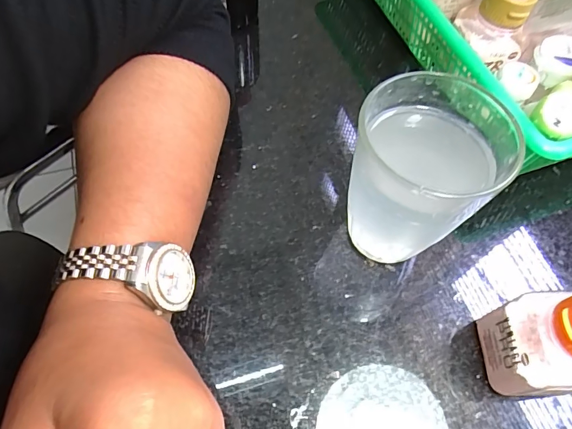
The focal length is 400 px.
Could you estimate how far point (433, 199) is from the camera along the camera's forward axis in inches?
6.14

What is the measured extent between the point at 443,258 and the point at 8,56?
0.771 feet

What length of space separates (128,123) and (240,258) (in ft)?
0.31

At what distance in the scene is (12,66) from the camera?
0.530ft

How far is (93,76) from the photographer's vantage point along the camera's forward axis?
0.20 metres

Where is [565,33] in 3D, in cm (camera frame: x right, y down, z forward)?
(17.4, -11.3, 25.2)

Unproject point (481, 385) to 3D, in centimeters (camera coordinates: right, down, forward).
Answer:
(10.0, 8.8, 20.8)

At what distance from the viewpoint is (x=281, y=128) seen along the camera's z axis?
0.28 meters

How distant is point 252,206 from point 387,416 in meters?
0.14

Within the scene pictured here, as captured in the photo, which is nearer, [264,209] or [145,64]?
[145,64]

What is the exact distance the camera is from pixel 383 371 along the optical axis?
0.21 meters

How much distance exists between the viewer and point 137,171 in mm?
186

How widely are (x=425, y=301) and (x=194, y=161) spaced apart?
0.15 metres

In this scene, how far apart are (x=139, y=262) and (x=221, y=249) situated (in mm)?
73

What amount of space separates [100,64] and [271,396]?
0.18 meters

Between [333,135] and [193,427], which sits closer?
[193,427]

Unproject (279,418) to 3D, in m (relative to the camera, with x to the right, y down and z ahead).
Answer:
(-0.003, 0.100, 0.198)

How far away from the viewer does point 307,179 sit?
0.26 meters

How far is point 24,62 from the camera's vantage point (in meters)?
0.17

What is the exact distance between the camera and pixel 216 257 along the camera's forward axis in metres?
0.24

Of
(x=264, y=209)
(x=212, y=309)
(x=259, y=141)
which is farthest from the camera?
(x=259, y=141)

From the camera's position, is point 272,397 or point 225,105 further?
point 225,105

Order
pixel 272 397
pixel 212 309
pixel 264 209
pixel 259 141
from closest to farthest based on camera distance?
pixel 272 397 → pixel 212 309 → pixel 264 209 → pixel 259 141
